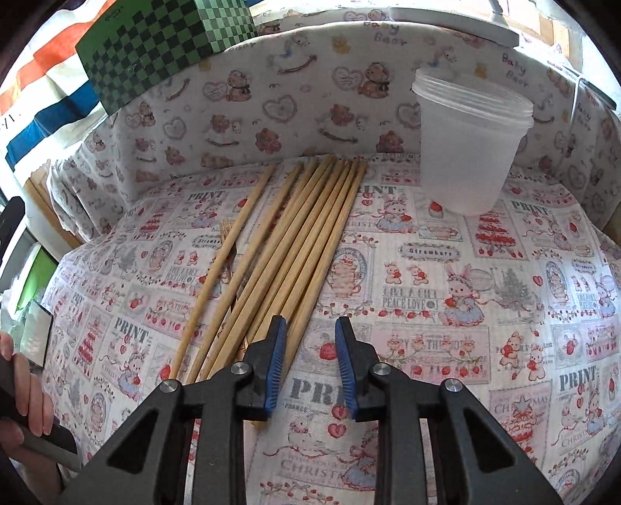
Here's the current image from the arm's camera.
<question>Given the point at (425,142) and the plastic cup near (470,148), return the one closer to the camera.</question>
<answer>the plastic cup near (470,148)</answer>
<question>How do the point at (293,319) and the point at (455,211) compare, which is closer to the camera?</question>
<answer>the point at (293,319)</answer>
<question>depth from camera for the point at (325,121)
Answer in mm. Roughly is fine.</question>
<answer>211mm</answer>
<question>The point at (274,131) from the plastic cup near (470,148), distance in mm? Roughly is fine.</question>
<answer>190mm</answer>
